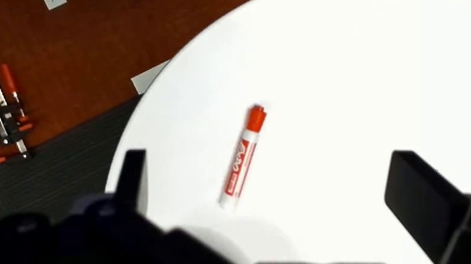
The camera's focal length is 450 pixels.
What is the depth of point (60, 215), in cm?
122.1
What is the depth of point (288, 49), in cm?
48.0
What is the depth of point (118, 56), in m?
1.158
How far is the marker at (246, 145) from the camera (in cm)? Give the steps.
Real span: about 12.5 cm
Edges: (225, 209), (259, 106)
Span in pixels = sqrt((259 - 225)^2 + (209 - 106)^2) = 108 px
Distance from the camera = focal length * real span / span in pixels = 450 * 12.5 / 108 = 52.1 cm
